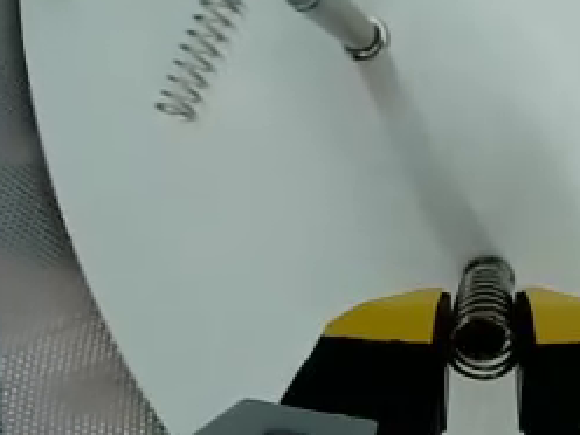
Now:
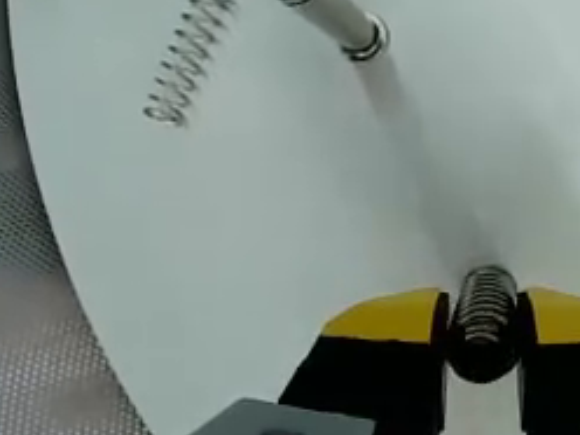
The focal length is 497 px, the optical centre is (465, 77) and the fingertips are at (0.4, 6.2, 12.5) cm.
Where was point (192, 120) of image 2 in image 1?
[203, 116]
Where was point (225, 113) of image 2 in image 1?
[234, 110]
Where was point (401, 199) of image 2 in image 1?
[401, 197]
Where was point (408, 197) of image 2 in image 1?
[408, 195]
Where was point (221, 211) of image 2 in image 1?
[231, 203]
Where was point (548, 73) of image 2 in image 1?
[543, 76]
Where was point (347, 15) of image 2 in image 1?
[350, 17]
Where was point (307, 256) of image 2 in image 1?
[315, 248]
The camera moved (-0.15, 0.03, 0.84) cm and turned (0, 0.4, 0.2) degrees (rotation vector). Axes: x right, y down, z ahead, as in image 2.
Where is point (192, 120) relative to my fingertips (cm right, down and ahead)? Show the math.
Same point in image 1: (203, 116)
Lens distortion: too large to triangulate
Depth ≈ 16.2 cm
Right of the camera ≈ -10.0 cm
Down from the camera ≈ 1.6 cm
From the fingertips = (right, down, depth) - fingertips = (-10.0, 1.6, 16.2) - (0.4, 6.2, 12.5) = (-10.4, -4.6, 3.7) cm
Between the fingers? no
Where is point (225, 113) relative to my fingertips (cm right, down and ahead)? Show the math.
Same point in image 1: (234, 110)
Lens distortion: too large to triangulate
Depth ≈ 16.1 cm
Right of the camera ≈ -8.5 cm
Down from the camera ≈ 1.3 cm
From the fingertips = (right, down, depth) - fingertips = (-8.5, 1.3, 16.1) - (0.4, 6.2, 12.5) = (-8.9, -4.9, 3.6) cm
Between the fingers? no
